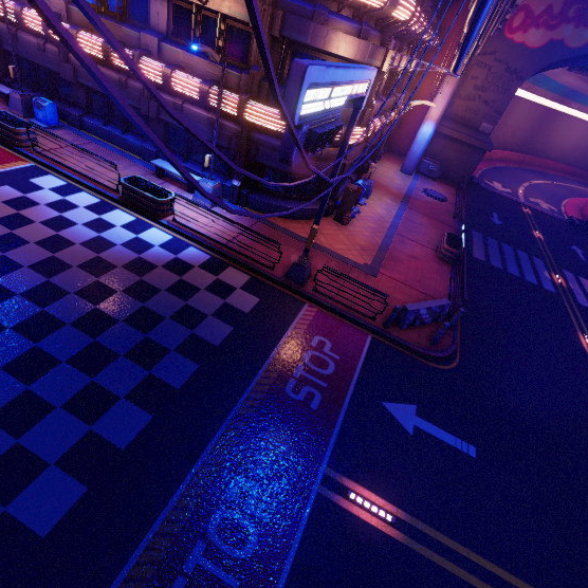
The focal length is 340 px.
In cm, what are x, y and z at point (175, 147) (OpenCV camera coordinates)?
(-617, -758, 1759)

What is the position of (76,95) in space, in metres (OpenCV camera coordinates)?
(-11.53, -10.51, 17.99)

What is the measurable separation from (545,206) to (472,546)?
128 feet

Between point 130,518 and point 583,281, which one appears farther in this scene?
point 583,281

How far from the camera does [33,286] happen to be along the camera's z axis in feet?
32.5

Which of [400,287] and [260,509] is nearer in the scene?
[260,509]

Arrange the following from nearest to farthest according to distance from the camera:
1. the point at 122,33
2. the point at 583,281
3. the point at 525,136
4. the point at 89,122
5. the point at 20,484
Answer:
1. the point at 20,484
2. the point at 122,33
3. the point at 89,122
4. the point at 583,281
5. the point at 525,136

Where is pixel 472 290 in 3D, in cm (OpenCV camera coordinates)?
(905, -18, 1728)

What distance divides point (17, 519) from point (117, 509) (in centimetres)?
162

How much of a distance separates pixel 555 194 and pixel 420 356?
4417 centimetres

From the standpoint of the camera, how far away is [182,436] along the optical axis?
782 cm

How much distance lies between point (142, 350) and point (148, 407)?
5.85ft

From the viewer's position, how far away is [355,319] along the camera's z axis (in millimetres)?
12581

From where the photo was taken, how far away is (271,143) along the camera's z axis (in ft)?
49.2

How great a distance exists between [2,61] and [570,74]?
5481cm

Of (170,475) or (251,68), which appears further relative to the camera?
(251,68)

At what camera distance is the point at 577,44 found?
24.8 m

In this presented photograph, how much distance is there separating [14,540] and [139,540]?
2.02m

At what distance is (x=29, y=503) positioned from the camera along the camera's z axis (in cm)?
614

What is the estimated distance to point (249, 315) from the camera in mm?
11446

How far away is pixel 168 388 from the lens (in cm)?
863

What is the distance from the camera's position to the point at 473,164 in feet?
100

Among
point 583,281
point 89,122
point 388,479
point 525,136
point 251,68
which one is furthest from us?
point 525,136
